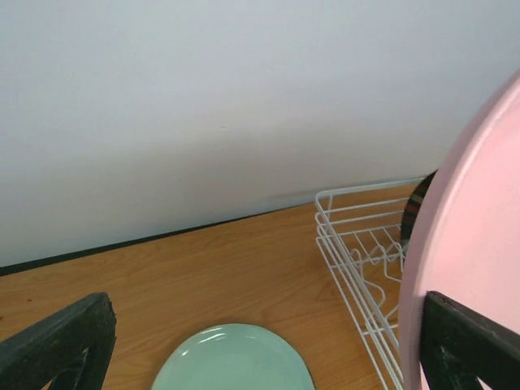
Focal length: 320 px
In the gripper's forward direction, the gap from the tips to the mint green plate seen at [231, 357] measures 21 centimetres.
Relative to where the jaws point in the wrist view, the mint green plate seen at [231, 357] is 29 centimetres down.
The left-right offset of the mint green plate seen at [231, 357] with respect to the end effector is 4 centimetres left.
The gripper is lined up with the pink plate seen at [461, 256] once it moves 7 centimetres right and 1 centimetre up.
